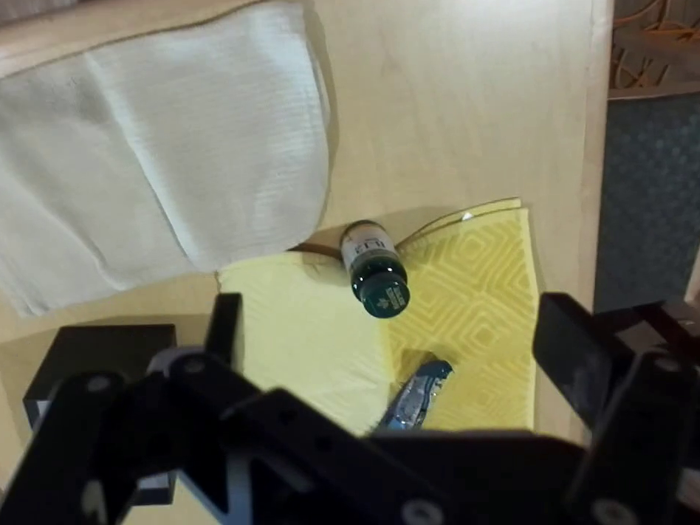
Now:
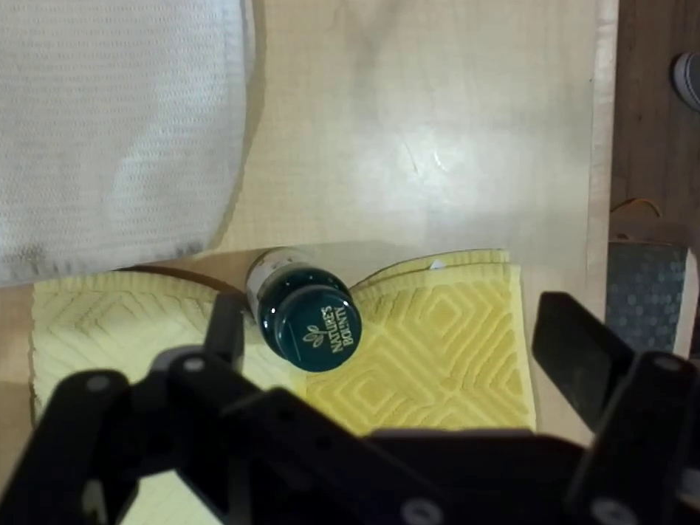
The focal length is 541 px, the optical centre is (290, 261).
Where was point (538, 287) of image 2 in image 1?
[543, 222]
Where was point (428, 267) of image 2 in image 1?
[461, 219]
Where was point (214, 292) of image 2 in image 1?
[322, 256]
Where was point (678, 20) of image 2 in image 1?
out of view
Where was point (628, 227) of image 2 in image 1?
[694, 64]
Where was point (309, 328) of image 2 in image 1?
[379, 299]
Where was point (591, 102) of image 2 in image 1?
[586, 83]
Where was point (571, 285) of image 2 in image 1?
[570, 211]
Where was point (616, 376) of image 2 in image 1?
on the gripper
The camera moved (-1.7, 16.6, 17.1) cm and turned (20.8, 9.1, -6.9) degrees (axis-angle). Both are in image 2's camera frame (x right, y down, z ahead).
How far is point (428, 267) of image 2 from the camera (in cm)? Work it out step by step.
Match in image 1: (461, 219)
Lens distortion: small
Without the rotation = (461, 219) rotated by (-20.8, -9.1, 6.9) degrees = (367, 434)
Shift in y = 434 - 267 = 167 px
Pixels from centre = 434 - 261 = 173 px
Depth = (focal length * move down - pixels from centre * move ahead) / shift = (541 * 16.6 - 173 * 17.1) / 167 = (8980.6 - 2958.3) / 167 = 6022.3 / 167 = 36.1 cm
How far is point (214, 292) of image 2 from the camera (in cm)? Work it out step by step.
Match in image 1: (322, 256)
Lens distortion: small
Without the rotation = (322, 256) rotated by (-20.8, -9.1, 6.9) degrees = (222, 460)
Shift in y = 460 - 292 = 168 px
Pixels from centre = 460 - 261 = 199 px
Depth = (focal length * move down - pixels from centre * move ahead) / shift = (541 * 16.6 - 199 * 17.1) / 168 = (8980.6 - 3402.9) / 168 = 5577.7 / 168 = 33.2 cm
